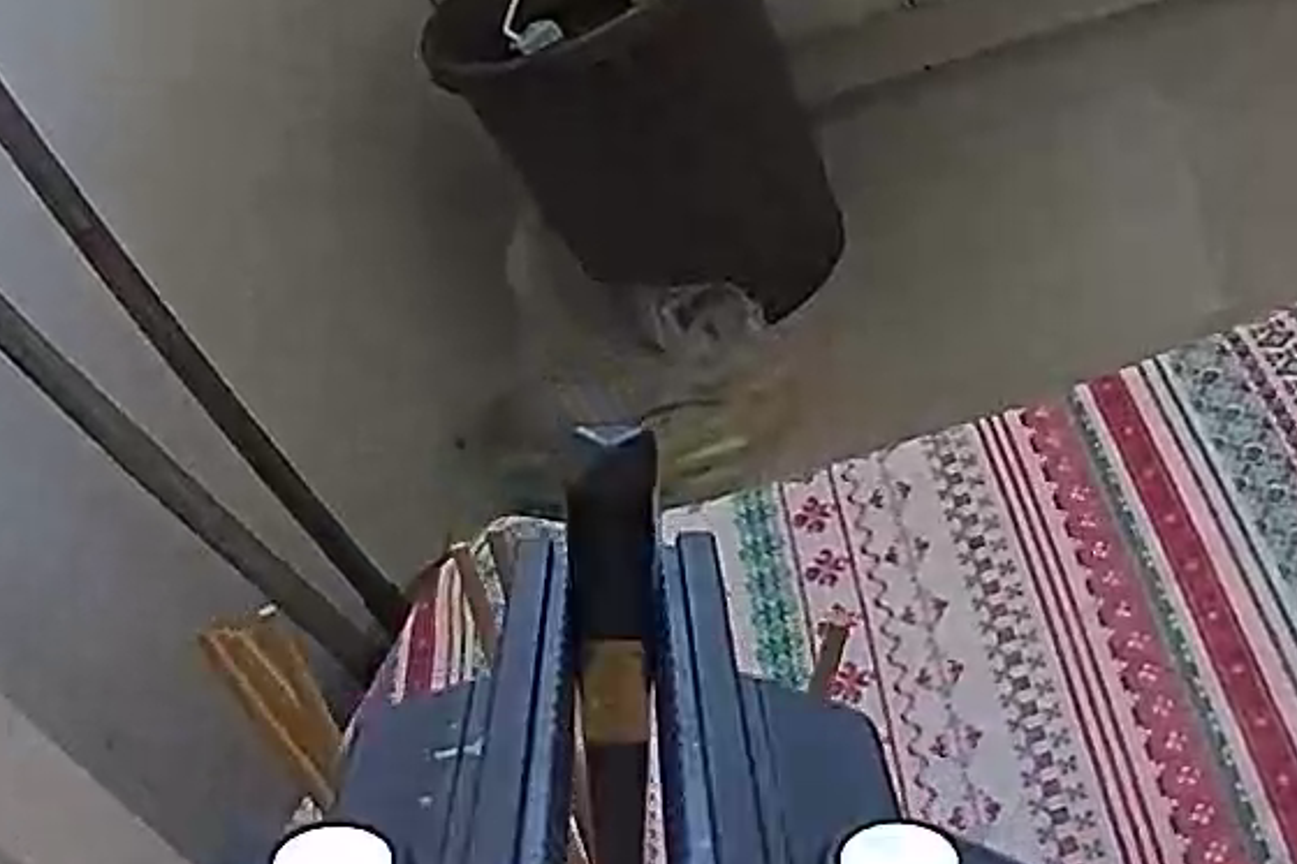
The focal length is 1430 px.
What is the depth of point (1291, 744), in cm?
37.7
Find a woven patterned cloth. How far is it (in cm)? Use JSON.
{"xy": [1279, 635], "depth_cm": 41.0}
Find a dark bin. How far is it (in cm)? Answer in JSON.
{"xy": [661, 144], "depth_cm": 99.3}
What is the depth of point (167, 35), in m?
0.907
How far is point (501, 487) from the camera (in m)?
1.052
